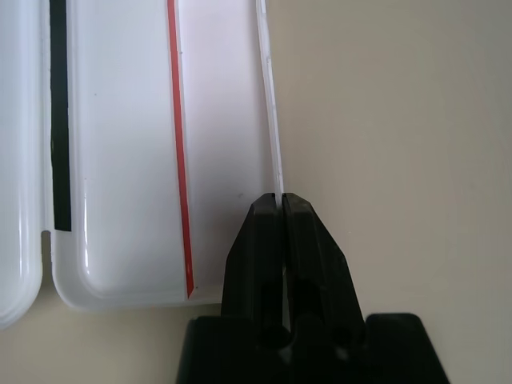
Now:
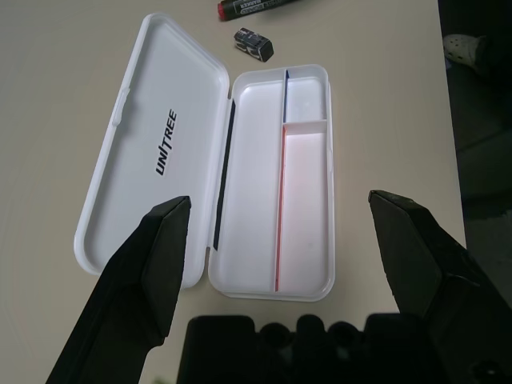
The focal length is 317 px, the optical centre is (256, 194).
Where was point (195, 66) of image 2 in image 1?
out of view
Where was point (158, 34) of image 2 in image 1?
out of view
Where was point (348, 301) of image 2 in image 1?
out of view
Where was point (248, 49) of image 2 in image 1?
out of view
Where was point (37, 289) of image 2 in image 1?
out of view
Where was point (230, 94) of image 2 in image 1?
out of view
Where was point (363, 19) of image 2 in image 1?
out of view
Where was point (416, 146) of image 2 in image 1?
out of view
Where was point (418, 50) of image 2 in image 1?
out of view
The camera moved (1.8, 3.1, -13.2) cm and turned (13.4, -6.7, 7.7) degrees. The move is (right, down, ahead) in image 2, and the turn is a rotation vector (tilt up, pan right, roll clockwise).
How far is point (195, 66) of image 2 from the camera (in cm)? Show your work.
Match in image 1: out of view, so can't triangulate
Depth by eye ≈ 26.3 cm
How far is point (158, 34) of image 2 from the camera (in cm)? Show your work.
Match in image 1: out of view, so can't triangulate
Depth by eye ≈ 23.7 cm
